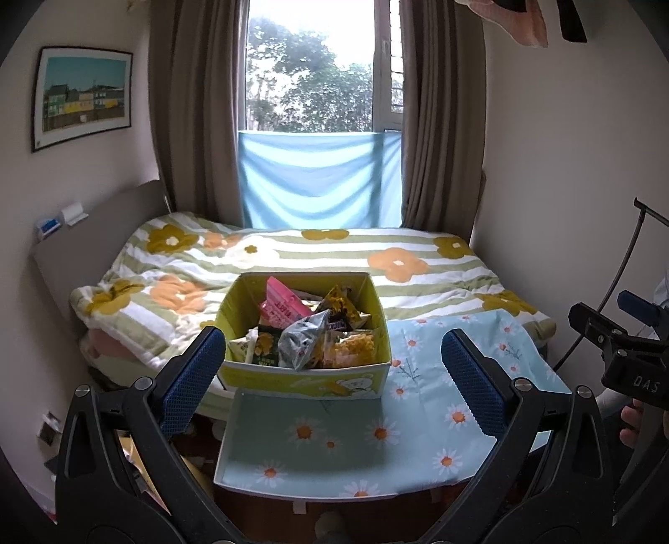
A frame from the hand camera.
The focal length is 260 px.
### Quick one: the snack box at (309, 378) or the surface at (349, 181), which is farther out from the camera?
1) the surface at (349, 181) 2) the snack box at (309, 378)
1

### Quick one: the surface at (474, 148) or the surface at (232, 466), which is farther out from the camera?
1) the surface at (232, 466) 2) the surface at (474, 148)
2

### Quick one: the surface at (337, 188) or the surface at (451, 365), which is farther out from the camera?
1) the surface at (337, 188) 2) the surface at (451, 365)
1

### Tell me the distance between the camera and the surface at (236, 137).
1) 2.11 m 2) 0.68 m 3) 1.00 m 4) 1.45 m
4

### Given 0.73 m, is the surface at (413, 88) nearer the camera than that?
1) No 2) Yes
1

### Give an estimate of the distance between the snack box at (309, 378) and the surface at (451, 365).
1) 0.33 m 2) 0.55 m
1

